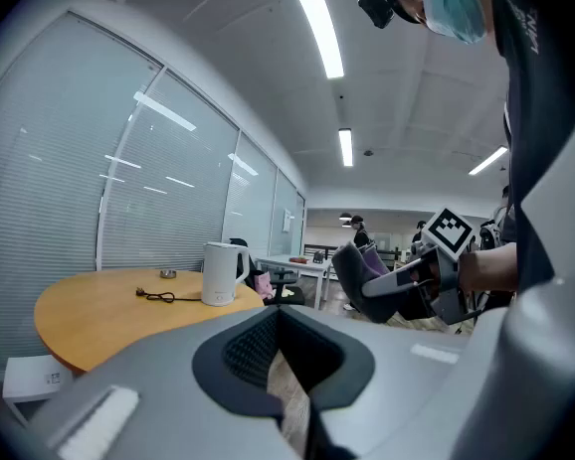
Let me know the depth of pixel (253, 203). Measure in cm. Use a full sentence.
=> The distance from the camera to pixel (253, 203) is 205.5 cm.
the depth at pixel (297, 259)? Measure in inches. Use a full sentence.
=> In this image, the depth of pixel (297, 259) is roughly 83.1 in.
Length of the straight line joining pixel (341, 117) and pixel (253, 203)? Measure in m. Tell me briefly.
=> Straight-line distance, pixel (341, 117) to pixel (253, 203): 2.694 m.
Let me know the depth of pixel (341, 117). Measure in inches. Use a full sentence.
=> The estimated depth of pixel (341, 117) from the camera is 106.6 in.
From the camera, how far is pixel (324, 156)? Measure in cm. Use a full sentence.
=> The camera sees pixel (324, 156) at a depth of 390.9 cm.
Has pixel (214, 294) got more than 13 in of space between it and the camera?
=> yes
